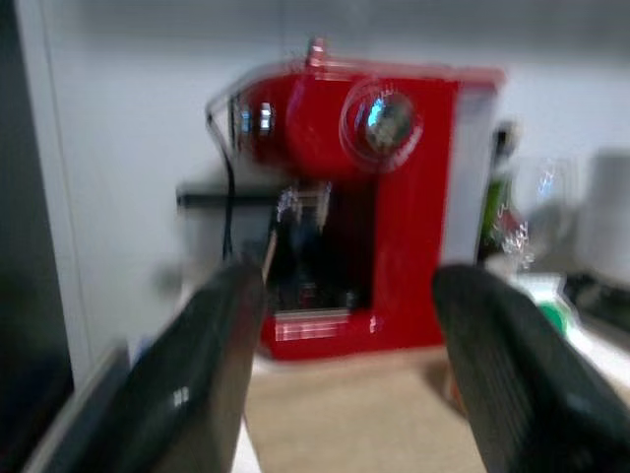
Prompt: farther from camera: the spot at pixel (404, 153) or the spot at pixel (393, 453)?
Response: the spot at pixel (404, 153)

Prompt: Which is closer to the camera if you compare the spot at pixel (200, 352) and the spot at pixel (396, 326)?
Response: the spot at pixel (200, 352)

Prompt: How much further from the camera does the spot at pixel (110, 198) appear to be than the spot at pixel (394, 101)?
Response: 187 mm

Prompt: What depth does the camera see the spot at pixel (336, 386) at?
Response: 344 mm

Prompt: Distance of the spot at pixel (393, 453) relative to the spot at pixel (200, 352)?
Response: 254 mm

